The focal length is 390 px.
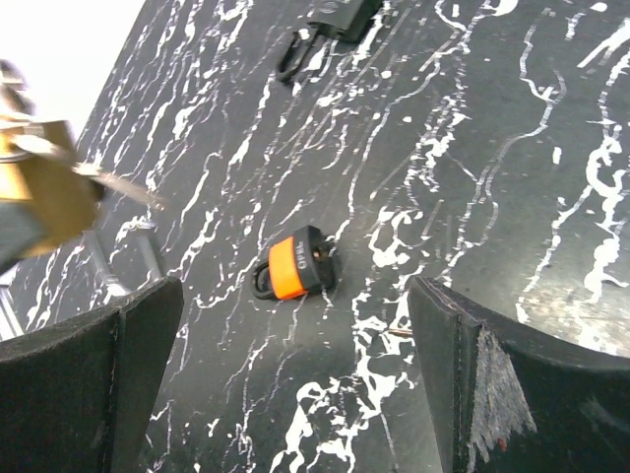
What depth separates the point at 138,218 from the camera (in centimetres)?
45.1

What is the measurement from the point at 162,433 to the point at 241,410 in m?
0.10

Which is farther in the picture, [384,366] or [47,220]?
[384,366]

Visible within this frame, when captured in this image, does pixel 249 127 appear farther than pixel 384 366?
Yes

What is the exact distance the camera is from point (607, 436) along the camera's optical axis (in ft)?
0.18

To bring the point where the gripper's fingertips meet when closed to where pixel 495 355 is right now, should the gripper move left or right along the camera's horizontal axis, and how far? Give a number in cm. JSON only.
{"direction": "right", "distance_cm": 4.6}

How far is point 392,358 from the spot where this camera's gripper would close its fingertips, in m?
0.12

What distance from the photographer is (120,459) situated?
9.8cm

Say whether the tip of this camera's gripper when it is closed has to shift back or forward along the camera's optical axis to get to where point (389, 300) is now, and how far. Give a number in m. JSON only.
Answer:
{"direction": "forward", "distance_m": 0.105}

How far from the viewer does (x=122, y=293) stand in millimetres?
431

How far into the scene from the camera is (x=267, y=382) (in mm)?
291

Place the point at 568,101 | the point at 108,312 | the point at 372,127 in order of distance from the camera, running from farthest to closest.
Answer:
the point at 372,127 → the point at 568,101 → the point at 108,312

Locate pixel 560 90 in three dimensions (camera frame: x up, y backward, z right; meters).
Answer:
(0.089, -0.229, 0.146)

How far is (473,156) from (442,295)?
0.16 metres

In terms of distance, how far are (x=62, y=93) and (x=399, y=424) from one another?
0.66 metres

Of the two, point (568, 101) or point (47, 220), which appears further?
point (568, 101)

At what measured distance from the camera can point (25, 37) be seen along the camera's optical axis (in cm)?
54.2

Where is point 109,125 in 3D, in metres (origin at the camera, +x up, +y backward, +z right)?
(0.167, -0.560, -0.300)

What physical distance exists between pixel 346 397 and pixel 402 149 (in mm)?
176

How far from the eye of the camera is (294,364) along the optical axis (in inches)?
11.11

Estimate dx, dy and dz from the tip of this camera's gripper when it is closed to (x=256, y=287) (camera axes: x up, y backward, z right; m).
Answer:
(-0.021, -0.162, -0.039)

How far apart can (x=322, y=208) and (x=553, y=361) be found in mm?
248

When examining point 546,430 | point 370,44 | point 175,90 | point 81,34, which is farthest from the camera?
point 81,34

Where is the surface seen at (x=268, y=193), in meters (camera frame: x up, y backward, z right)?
(0.041, -0.342, -0.042)

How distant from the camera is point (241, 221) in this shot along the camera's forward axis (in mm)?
351

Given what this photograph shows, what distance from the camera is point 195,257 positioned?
37.5cm

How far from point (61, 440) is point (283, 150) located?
0.972 feet
